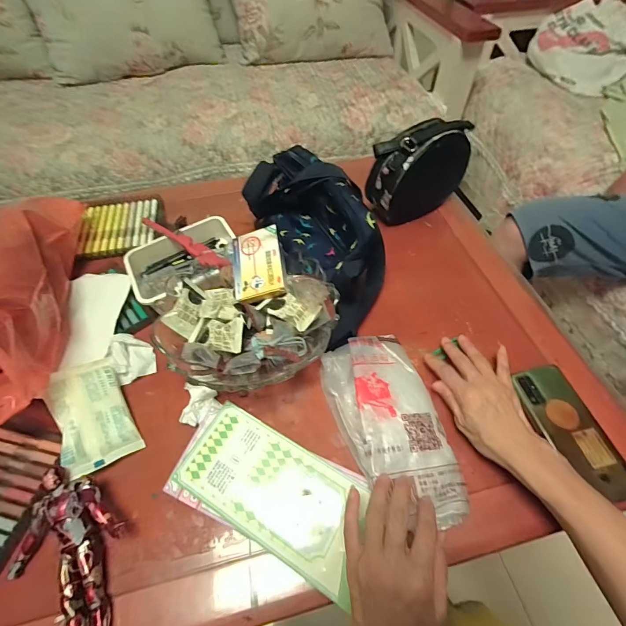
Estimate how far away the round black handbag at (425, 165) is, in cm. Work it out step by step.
Endpoints: (369, 171), (465, 171)
Actual size ≈ 17.1 cm
Size in the image = 465 - 369 = 96 px
Focal length ≈ 340 px
Depth = focal length * actual size / size in the image = 340 * 17.1 / 96 = 60.6 cm
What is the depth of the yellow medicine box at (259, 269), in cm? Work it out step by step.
Endpoints: (258, 229), (258, 301)
Actual size ≈ 9.7 cm
Size in the image = 301 - 229 = 72 px
Depth = focal length * actual size / size in the image = 340 * 9.7 / 72 = 45.8 cm
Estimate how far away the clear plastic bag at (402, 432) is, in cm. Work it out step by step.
Endpoints: (354, 337), (442, 529)
Actual size ≈ 24.5 cm
Size in the image = sqrt((442 - 354)^2 + (529 - 337)^2) = 211 px
Depth = focal length * actual size / size in the image = 340 * 24.5 / 211 = 39.5 cm
